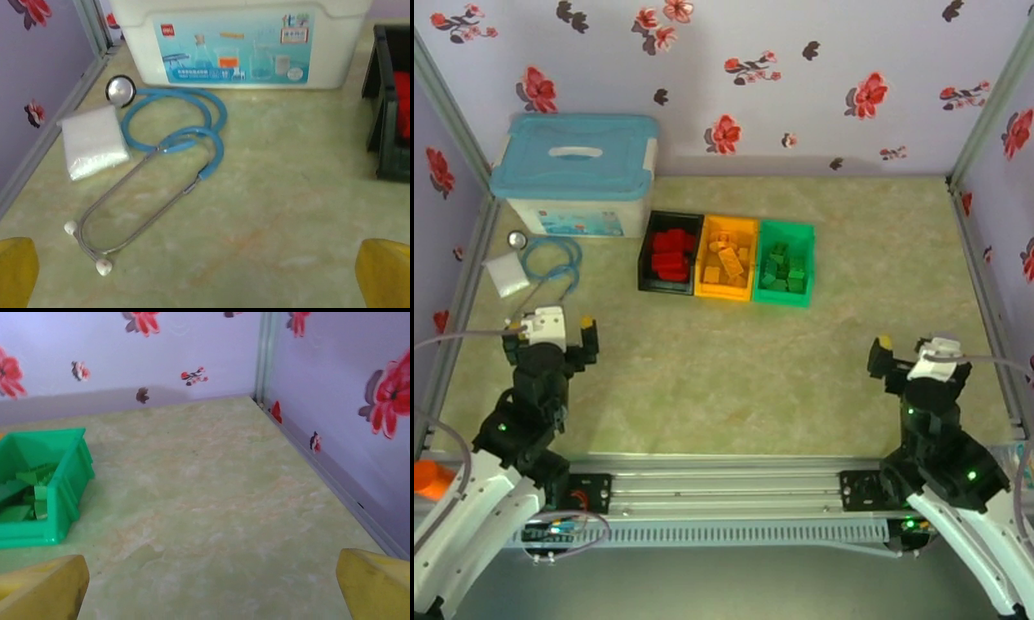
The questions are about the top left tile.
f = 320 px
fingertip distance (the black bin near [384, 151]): 237 millimetres
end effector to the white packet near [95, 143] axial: 243 millimetres
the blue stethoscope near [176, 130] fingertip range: 274 millimetres
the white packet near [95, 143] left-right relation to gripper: left
